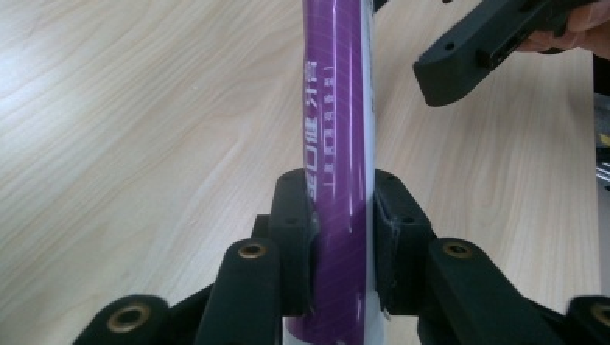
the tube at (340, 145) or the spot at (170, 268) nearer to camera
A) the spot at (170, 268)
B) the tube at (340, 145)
B
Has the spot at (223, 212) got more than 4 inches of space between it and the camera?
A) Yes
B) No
A
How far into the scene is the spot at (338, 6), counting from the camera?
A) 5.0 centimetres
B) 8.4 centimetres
B
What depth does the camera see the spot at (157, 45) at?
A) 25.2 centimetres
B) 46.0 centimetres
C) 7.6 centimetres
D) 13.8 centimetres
A
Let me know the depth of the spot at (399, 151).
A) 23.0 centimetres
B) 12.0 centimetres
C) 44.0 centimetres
A
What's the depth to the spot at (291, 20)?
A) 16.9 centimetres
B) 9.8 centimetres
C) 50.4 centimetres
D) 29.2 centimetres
D
